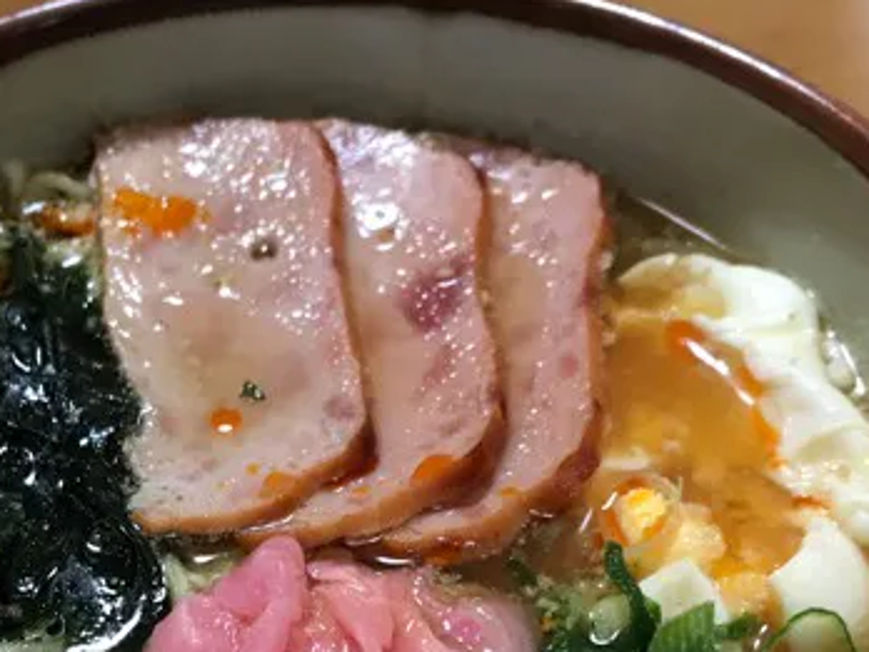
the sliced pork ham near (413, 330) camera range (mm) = 341
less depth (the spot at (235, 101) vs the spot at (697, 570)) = spot at (697, 570)
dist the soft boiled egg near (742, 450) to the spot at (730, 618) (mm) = 33
